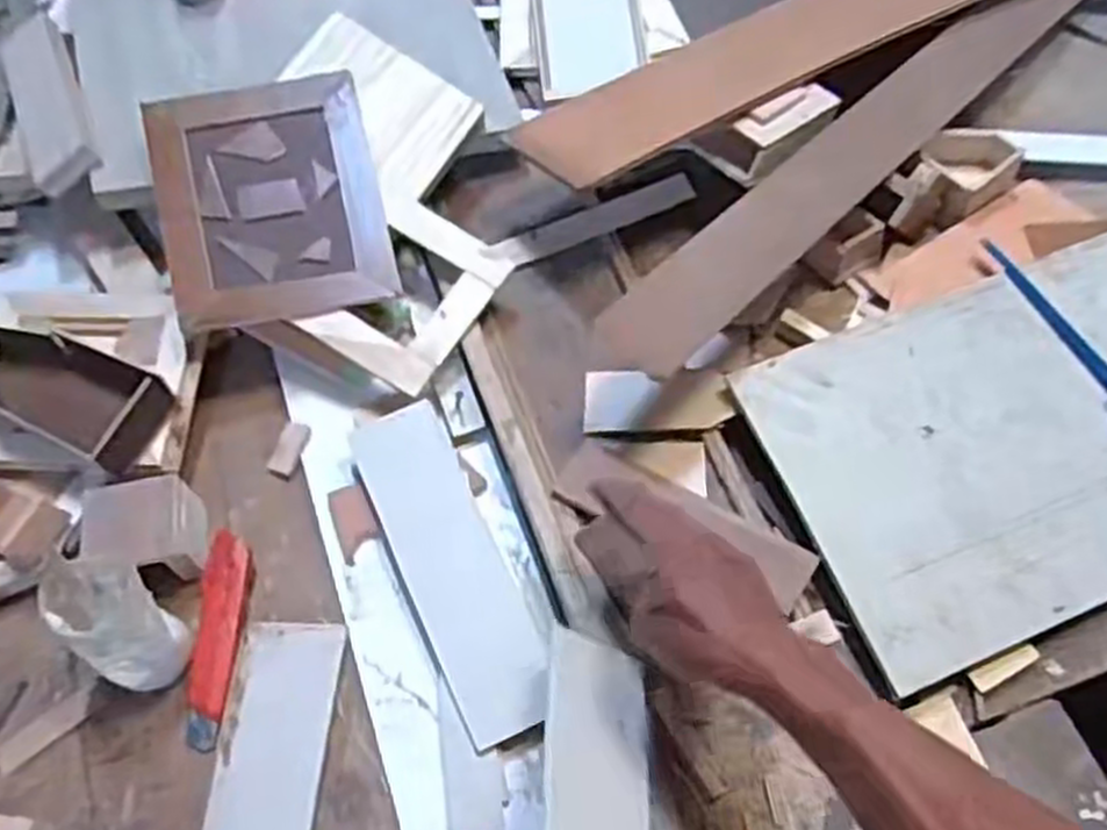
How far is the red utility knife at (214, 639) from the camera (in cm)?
63.8
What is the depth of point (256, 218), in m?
0.702
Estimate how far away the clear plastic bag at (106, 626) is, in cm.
59.9
